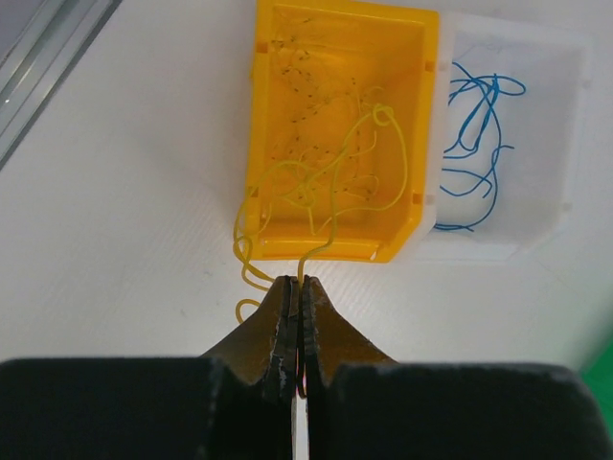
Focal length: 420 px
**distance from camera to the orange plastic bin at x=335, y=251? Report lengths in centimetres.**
32.3

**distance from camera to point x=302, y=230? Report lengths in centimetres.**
33.2

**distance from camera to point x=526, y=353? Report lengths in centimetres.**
41.1

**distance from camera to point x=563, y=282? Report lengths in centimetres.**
40.8

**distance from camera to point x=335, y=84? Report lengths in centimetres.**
33.4

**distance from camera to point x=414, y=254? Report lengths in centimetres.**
33.6

